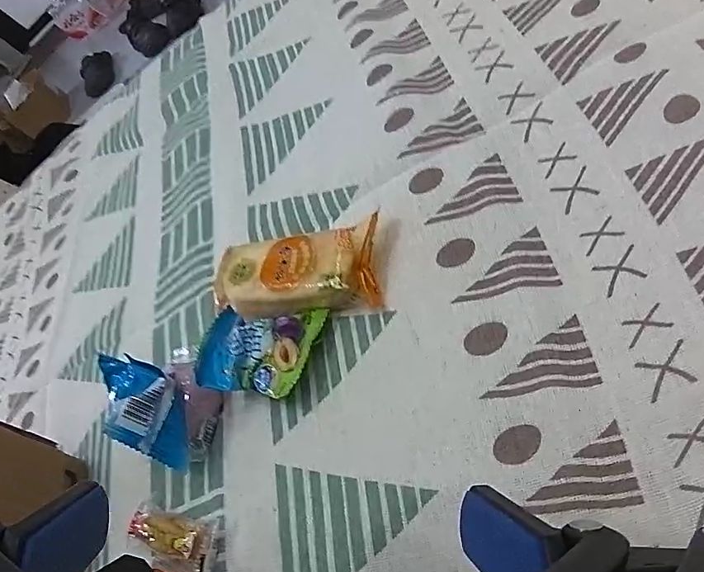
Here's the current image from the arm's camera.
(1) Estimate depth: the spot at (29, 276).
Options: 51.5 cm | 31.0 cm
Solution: 51.5 cm
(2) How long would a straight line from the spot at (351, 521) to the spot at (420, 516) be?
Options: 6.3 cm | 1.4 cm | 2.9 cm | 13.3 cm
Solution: 2.9 cm
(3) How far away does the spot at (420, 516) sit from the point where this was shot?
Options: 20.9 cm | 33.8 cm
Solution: 20.9 cm
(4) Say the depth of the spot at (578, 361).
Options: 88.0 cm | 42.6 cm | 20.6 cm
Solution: 20.6 cm
